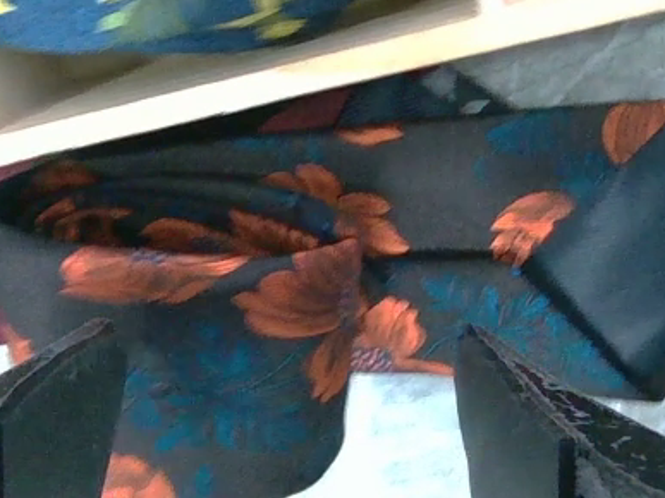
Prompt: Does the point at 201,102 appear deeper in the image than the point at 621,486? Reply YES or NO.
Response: YES

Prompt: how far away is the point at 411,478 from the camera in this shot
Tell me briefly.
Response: It's about 9.6 inches away.

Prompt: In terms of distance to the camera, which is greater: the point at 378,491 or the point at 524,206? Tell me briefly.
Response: The point at 378,491 sits farther back.

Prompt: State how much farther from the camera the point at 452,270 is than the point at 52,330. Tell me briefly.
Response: Close to 1.3 inches.

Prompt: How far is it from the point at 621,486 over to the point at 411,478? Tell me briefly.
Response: About 7.1 inches.

